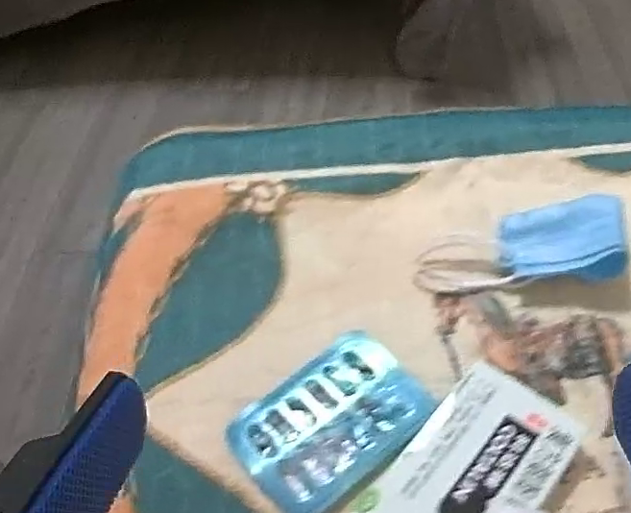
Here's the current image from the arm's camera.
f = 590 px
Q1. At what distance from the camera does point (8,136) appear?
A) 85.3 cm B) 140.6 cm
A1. A

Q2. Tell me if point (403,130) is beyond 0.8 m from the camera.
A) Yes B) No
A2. B

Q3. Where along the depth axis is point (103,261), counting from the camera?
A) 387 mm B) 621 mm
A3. A

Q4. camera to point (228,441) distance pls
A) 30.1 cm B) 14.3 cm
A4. A

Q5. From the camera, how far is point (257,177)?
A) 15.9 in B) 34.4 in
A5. A

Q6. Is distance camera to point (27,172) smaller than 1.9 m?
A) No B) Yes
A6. B

